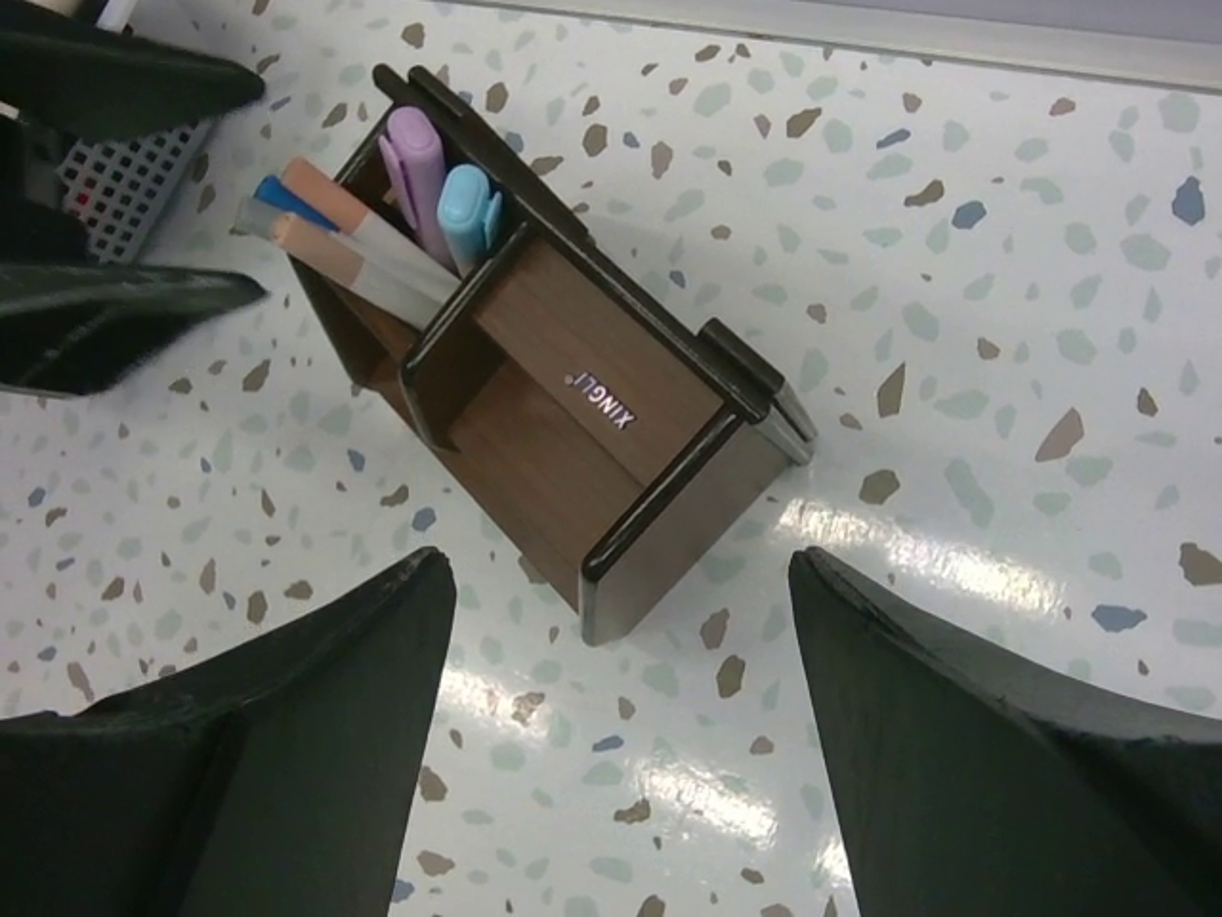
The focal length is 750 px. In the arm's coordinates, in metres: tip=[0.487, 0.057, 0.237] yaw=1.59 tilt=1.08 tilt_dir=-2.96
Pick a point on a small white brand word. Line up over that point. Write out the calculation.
Small white brand word: pixel (596, 392)
Where the gripper would land: (753, 587)
Error right in the picture ≈ -0.034 m
Error up in the picture ≈ 0.062 m
Picture right, in the arm's axes = (cos(yaw), sin(yaw)) = (cos(1.59), sin(1.59)) = (-0.019, 1.000)
Picture up, in the arm's axes = (-sin(yaw), cos(yaw)) = (-1.000, -0.019)
Move = error right * picture right + error up * picture up = -0.034 * (-0.019, 1.000) + 0.062 * (-1.000, -0.019) = (-0.061, -0.035) m
New position = tip + move = (0.487, 0.057) + (-0.061, -0.035) = (0.426, 0.022) m
Distance to move = sqrt((-0.061)^2 + (-0.035)^2) = 0.070 m
Lined up before moving (within 0.02 m)? 0.070 >= 0.02, so no
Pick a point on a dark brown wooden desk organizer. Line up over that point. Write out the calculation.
Dark brown wooden desk organizer: pixel (537, 339)
Where the gripper would land: (753, 587)
Error right in the picture ≈ -0.056 m
Error up in the picture ≈ 0.082 m
Picture right, in the arm's axes = (cos(yaw), sin(yaw)) = (cos(1.59), sin(1.59)) = (-0.019, 1.000)
Picture up, in the arm's axes = (-sin(yaw), cos(yaw)) = (-1.000, -0.019)
Move = error right * picture right + error up * picture up = -0.056 * (-0.019, 1.000) + 0.082 * (-1.000, -0.019) = (-0.081, -0.058) m
New position = tip + move = (0.487, 0.057) + (-0.081, -0.058) = (0.406, -0.001) m
Distance to move = sqrt((-0.081)^2 + (-0.058)^2) = 0.100 m
Lined up before moving (within 0.02 m)? 0.100 >= 0.02, so no
